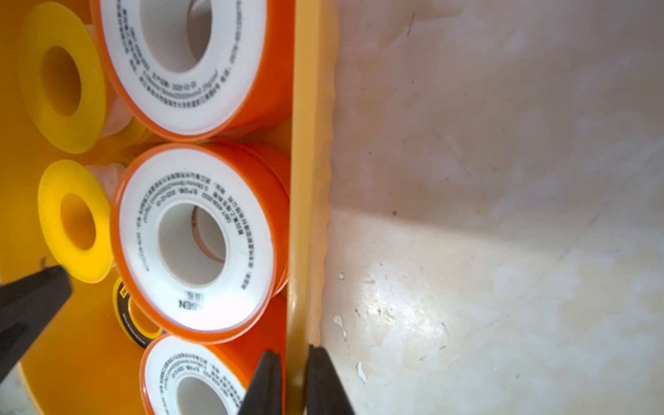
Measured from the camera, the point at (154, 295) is 11.5 centimeters away.
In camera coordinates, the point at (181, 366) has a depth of 12.2 centimeters.
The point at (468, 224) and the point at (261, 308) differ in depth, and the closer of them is the point at (261, 308).
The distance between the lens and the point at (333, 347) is 16.1 centimeters.
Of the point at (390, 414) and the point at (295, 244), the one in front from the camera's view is the point at (295, 244).
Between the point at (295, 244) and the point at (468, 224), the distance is 8.3 centimeters.
